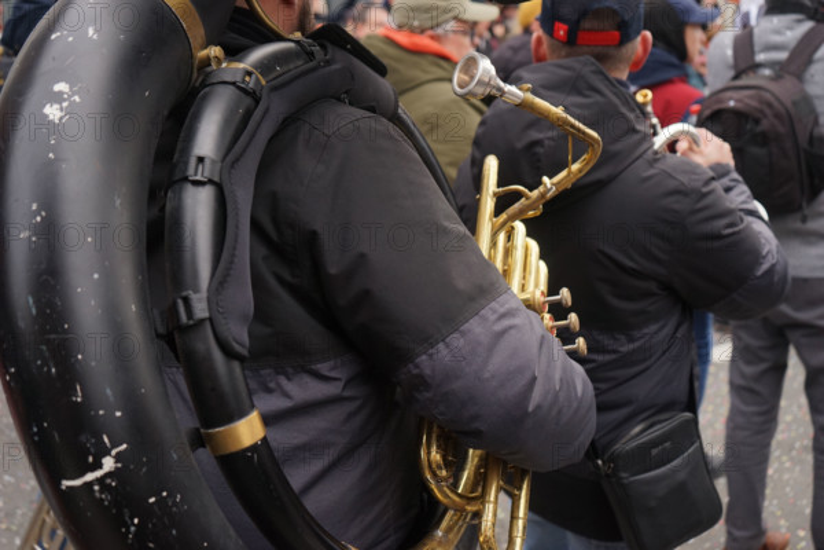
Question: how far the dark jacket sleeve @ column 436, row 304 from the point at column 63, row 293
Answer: 39 centimeters.

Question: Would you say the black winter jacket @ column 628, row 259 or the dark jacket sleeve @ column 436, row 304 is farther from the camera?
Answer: The black winter jacket.

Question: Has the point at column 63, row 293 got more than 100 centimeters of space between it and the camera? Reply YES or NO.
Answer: YES.

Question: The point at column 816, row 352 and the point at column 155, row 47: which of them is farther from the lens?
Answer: The point at column 816, row 352.

